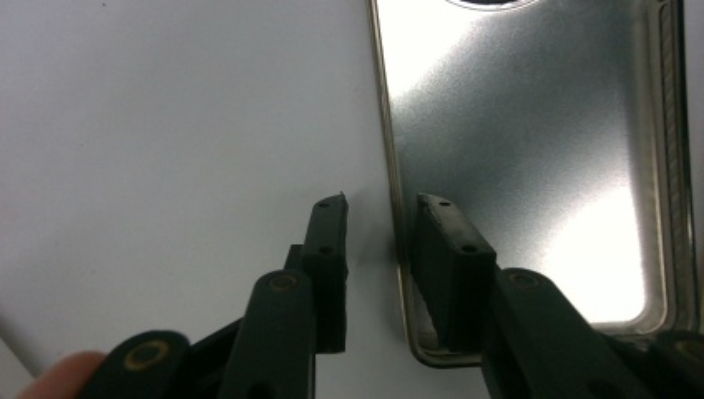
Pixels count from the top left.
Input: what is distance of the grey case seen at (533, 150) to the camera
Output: I'd say 4.2 in.
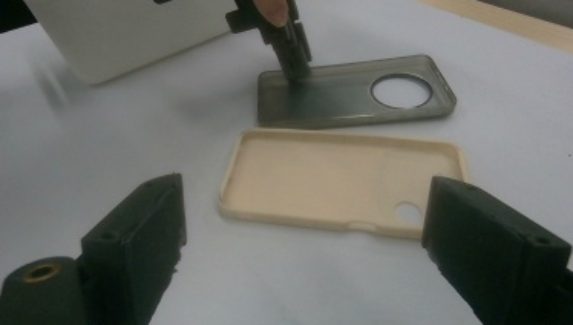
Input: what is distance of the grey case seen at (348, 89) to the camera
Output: I'd say 12.3 in.
